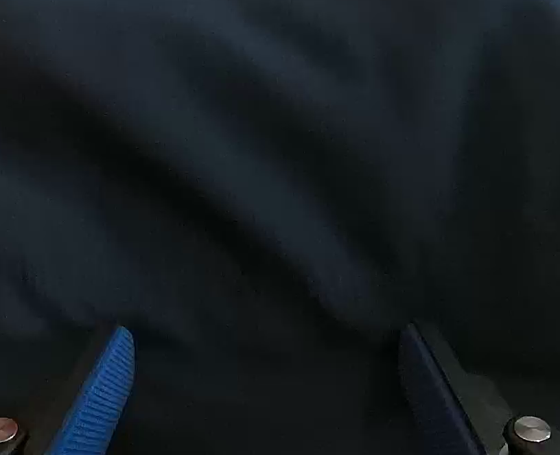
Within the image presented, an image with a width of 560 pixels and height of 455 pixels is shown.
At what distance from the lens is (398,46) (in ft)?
0.404

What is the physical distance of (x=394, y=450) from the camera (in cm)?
11.1

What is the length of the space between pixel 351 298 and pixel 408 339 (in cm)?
1.9

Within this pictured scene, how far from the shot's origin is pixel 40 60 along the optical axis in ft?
0.364

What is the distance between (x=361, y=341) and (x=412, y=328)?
0.047ft

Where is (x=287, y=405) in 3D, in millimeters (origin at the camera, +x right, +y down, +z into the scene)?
(2, 47, 115)

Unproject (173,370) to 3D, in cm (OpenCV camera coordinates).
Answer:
(-2.8, 3.8, 11.7)

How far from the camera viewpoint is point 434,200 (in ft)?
0.395

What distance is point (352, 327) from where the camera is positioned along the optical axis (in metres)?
0.121

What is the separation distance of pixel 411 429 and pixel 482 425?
0.124ft

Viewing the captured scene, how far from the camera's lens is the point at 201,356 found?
0.392 feet

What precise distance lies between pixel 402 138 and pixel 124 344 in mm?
89

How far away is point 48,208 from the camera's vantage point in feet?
0.374

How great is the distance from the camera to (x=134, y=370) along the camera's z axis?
117mm

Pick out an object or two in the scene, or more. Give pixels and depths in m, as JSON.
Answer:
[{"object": "large dark navy jacket", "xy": [340, 70], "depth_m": 0.121}]
